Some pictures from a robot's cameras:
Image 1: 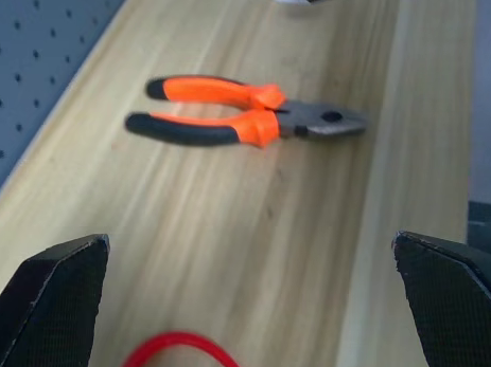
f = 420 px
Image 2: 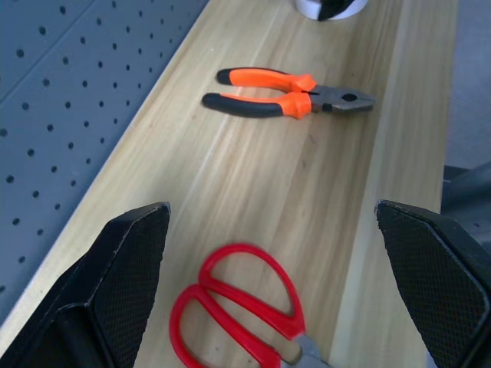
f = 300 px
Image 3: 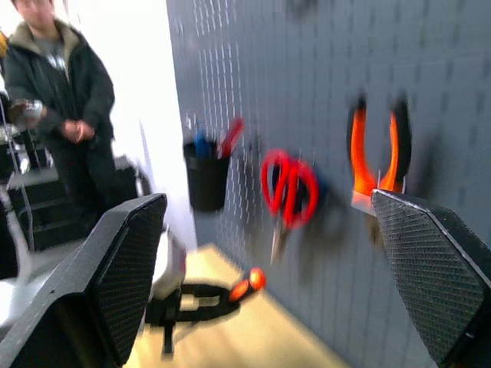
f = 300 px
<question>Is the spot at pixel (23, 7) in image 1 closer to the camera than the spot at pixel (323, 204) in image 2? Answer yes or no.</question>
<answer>No</answer>
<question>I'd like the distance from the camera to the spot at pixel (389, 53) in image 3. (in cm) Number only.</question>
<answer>26.7</answer>
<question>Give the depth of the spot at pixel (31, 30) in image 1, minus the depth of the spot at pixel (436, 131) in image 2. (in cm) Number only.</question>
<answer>4.2</answer>
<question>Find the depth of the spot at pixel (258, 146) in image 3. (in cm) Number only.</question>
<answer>48.0</answer>
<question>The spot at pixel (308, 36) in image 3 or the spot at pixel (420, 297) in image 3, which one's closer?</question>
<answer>spot at pixel (420, 297) in image 3</answer>
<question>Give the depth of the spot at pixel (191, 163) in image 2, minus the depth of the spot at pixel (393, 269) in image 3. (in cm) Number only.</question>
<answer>18.8</answer>
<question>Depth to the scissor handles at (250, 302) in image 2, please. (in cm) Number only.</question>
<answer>20.4</answer>
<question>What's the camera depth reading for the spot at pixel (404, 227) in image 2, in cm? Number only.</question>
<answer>8.6</answer>
